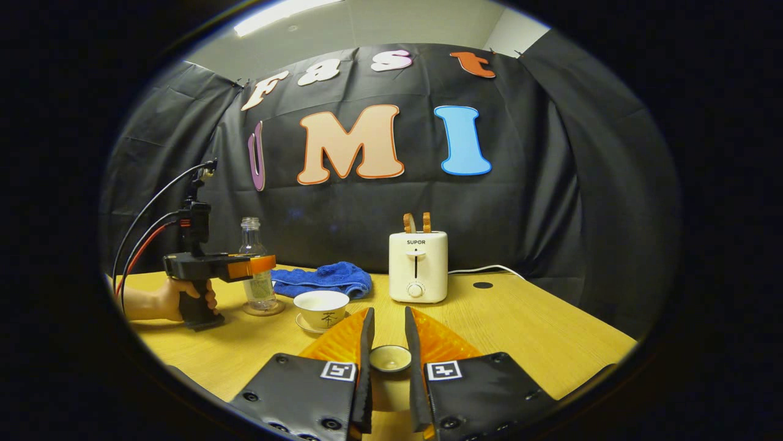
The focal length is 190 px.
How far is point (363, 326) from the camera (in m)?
0.11
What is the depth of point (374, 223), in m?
0.64
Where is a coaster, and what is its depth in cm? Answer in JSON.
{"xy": [262, 313], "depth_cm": 28.3}
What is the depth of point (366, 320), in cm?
11.8
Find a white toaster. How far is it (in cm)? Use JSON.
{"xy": [417, 248], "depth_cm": 38.5}
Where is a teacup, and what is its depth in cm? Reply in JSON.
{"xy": [319, 304], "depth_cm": 29.0}
